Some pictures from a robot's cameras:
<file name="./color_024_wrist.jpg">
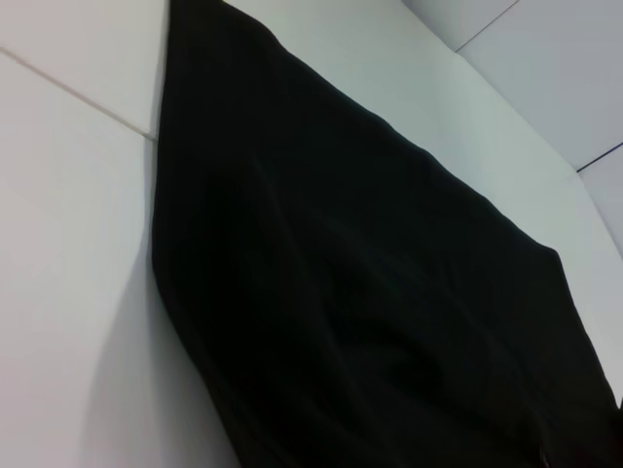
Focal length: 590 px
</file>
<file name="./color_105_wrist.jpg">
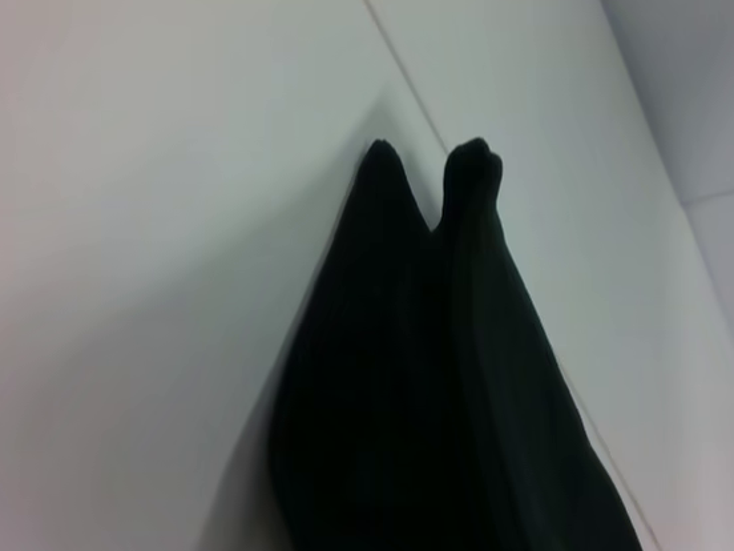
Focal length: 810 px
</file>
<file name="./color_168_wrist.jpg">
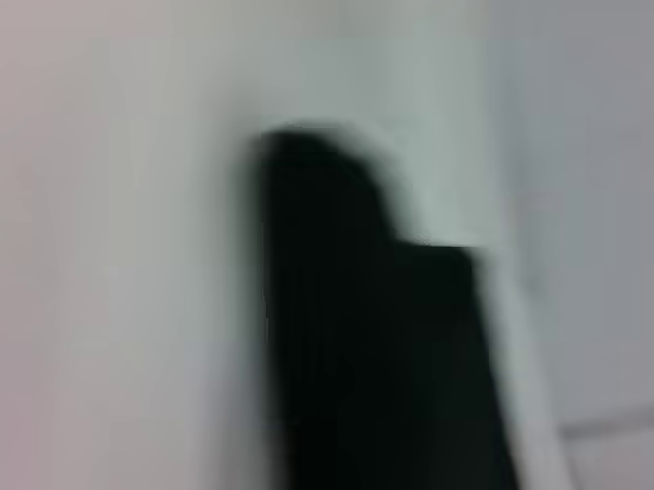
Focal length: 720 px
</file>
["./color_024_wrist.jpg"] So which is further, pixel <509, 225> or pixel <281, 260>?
pixel <509, 225>
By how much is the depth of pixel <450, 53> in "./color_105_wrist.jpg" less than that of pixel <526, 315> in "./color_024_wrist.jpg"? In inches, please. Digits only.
5.7
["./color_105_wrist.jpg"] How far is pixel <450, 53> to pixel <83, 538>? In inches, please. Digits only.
11.9
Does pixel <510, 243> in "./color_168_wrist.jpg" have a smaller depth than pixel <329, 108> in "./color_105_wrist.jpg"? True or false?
false
